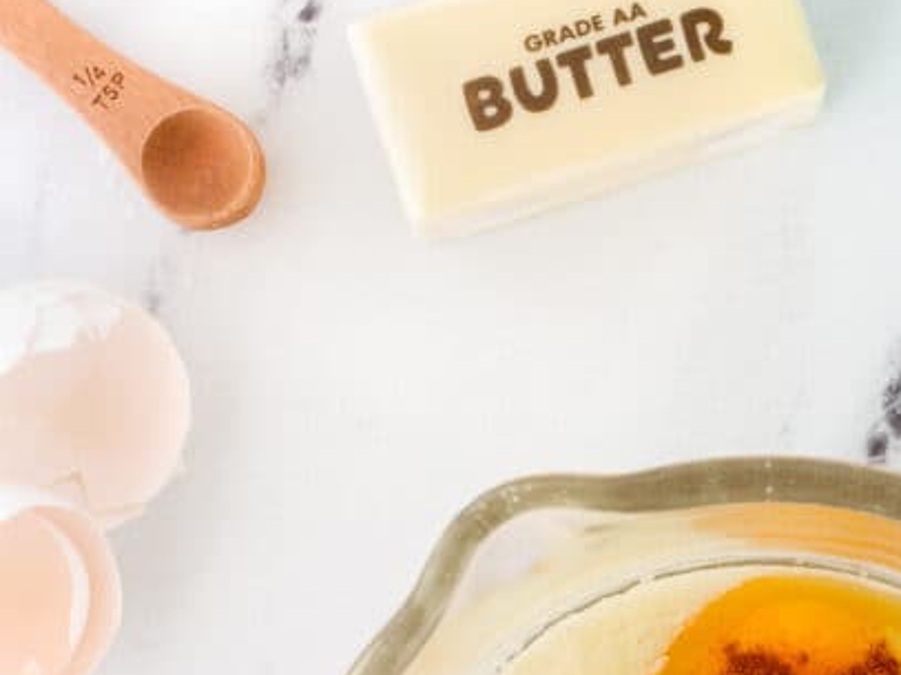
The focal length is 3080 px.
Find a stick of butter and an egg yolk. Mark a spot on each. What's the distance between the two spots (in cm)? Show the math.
Stick of butter: at (587, 69), depth ≈ 57.7 cm
Egg yolk: at (813, 647), depth ≈ 55.7 cm
Offset in the image plane ≈ 11.6 cm
Depth offset = 57.7 − 55.7 = 2.0 cm
Distance = √(offset in the image plane² + depth offset²) = √(11.6² + 2.0²) = 11.8 cm
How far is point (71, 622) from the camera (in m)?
0.572
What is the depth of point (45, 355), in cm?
57.7
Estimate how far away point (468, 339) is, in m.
0.594
